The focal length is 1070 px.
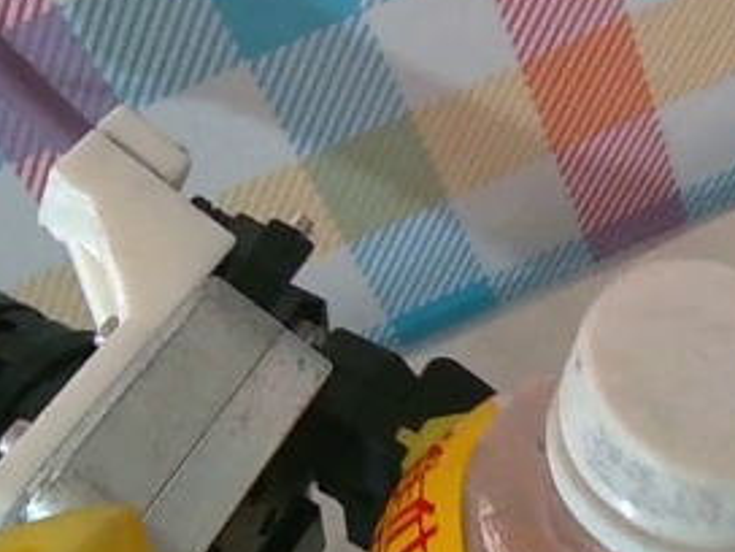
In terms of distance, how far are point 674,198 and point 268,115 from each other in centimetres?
34.2

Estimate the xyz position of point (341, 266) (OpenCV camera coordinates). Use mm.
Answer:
(-18, -9, 844)

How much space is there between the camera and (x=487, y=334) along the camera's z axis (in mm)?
811

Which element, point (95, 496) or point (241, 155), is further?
point (241, 155)

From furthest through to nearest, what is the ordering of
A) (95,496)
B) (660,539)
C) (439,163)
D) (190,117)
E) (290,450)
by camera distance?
(439,163) → (190,117) → (290,450) → (95,496) → (660,539)

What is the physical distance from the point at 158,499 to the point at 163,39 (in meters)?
0.593

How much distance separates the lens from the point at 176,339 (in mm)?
156

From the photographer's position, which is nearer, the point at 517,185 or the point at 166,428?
the point at 166,428

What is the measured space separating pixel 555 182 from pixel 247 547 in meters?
0.653

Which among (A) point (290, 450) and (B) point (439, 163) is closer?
(A) point (290, 450)

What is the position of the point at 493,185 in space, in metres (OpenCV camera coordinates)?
(0.098, -0.070, 0.819)

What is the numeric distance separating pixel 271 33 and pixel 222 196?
134 mm

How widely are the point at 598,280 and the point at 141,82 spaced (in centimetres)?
36.1

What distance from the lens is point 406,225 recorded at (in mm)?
830

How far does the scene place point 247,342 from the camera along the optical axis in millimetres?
161

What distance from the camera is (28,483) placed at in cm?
14.9

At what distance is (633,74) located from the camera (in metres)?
0.777

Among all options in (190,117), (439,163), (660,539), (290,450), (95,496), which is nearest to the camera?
(660,539)

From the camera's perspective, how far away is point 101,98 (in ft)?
2.389

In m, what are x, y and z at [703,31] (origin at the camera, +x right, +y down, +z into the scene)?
(0.253, -0.183, 0.763)

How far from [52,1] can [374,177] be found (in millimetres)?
254

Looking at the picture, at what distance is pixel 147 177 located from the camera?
167 mm

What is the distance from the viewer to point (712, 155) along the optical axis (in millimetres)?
837
